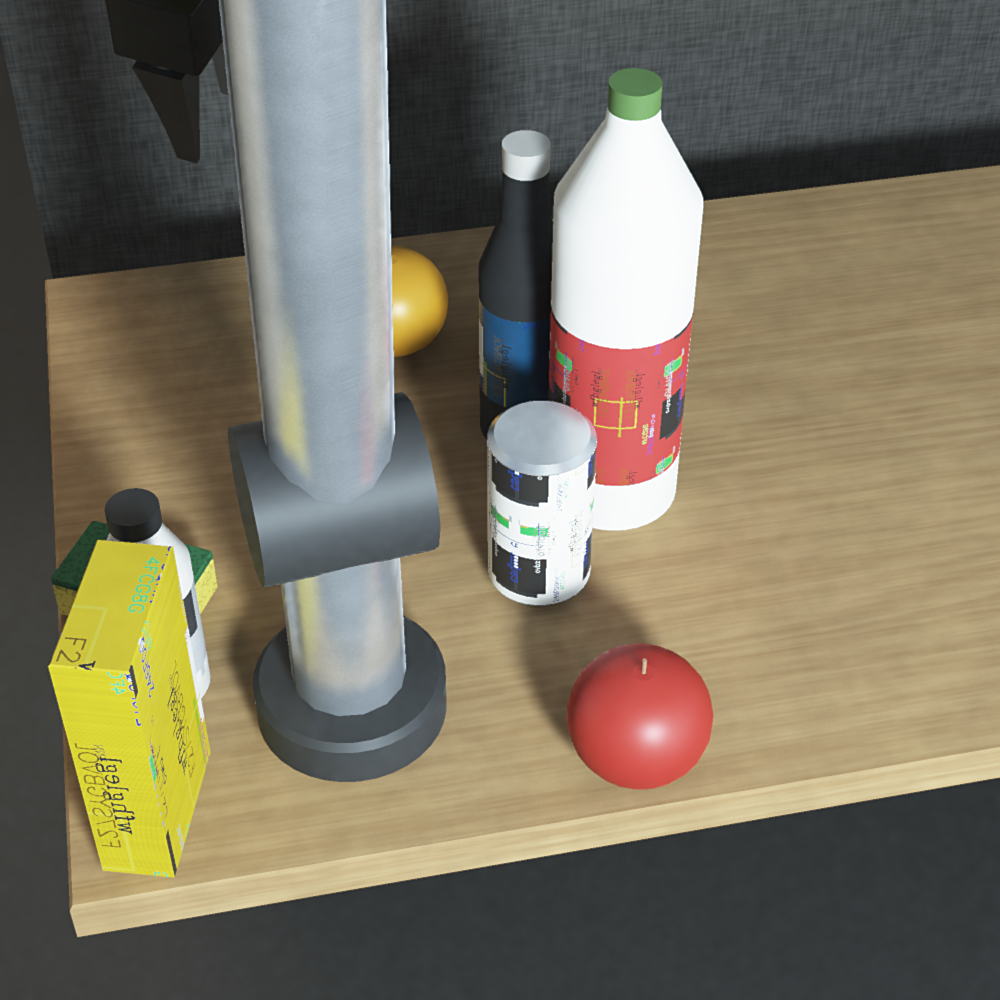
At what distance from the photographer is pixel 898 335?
1335 mm

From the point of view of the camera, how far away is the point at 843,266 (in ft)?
4.581

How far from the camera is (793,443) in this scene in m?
1.249

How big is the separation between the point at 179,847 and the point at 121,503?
19.4 cm

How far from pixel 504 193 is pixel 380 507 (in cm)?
29.1

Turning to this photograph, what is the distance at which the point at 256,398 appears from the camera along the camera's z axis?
1.283 metres

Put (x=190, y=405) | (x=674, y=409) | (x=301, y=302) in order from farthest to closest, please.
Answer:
(x=190, y=405) > (x=674, y=409) > (x=301, y=302)

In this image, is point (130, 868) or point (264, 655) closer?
point (130, 868)

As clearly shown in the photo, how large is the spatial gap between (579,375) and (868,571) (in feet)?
0.763

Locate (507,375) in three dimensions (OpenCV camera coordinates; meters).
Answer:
(0.005, -0.083, 1.196)

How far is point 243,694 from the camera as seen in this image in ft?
3.565

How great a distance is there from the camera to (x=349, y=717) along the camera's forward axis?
1029 millimetres

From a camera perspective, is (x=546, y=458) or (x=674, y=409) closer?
(x=546, y=458)

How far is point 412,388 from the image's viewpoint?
1.291 m

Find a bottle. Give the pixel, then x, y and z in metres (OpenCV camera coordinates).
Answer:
(626,299), at (0.074, -0.118, 1.054)

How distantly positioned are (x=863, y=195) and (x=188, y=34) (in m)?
0.650

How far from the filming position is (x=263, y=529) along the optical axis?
2.955 feet

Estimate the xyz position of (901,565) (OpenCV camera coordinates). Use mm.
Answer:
(261, 43, 1165)
